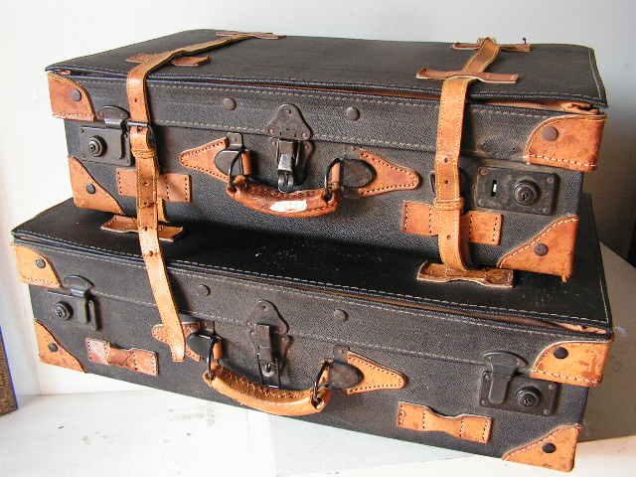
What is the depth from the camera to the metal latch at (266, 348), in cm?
72.6
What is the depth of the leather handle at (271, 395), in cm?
72.3
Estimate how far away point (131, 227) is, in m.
0.76
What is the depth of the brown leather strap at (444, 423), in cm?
70.5
